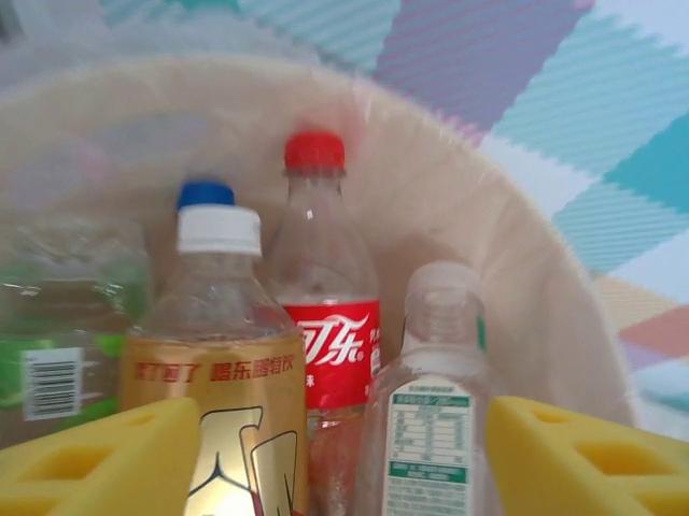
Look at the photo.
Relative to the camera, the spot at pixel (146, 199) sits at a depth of 0.222 m.
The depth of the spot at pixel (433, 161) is 0.208 m.
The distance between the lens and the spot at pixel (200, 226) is 0.160 m.
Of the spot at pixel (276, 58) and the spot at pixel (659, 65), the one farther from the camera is the spot at pixel (659, 65).
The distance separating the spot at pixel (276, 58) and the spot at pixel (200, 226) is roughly 0.082 m.
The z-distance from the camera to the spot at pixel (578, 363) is 0.176 m.
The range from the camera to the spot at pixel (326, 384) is 0.179 m.
